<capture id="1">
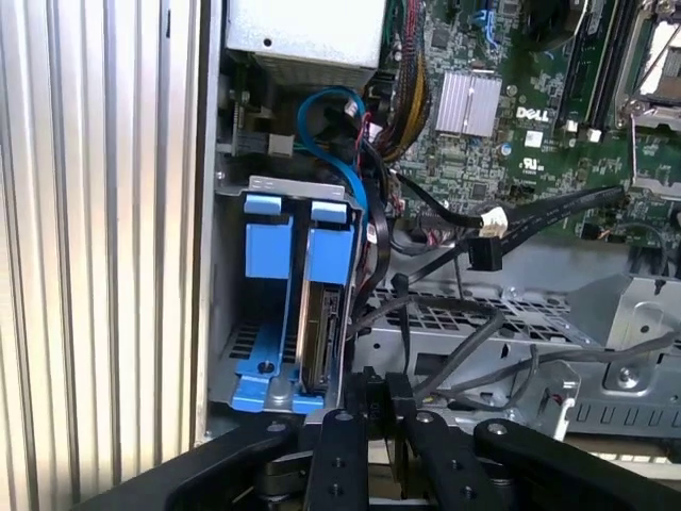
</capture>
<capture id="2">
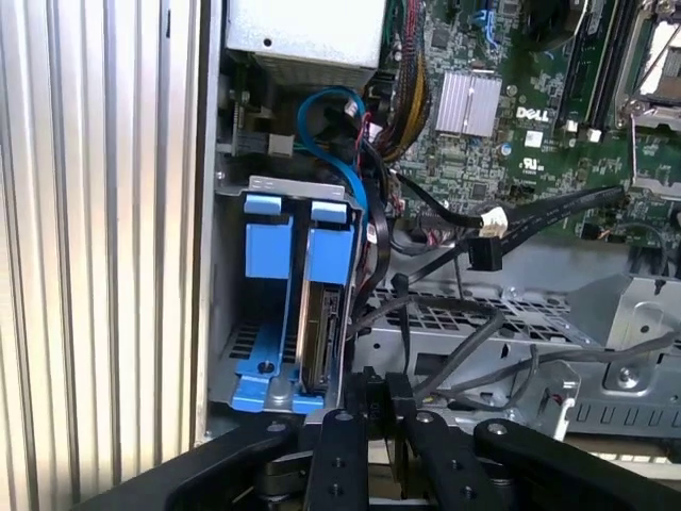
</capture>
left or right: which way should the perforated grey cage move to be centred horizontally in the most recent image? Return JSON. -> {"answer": "left"}
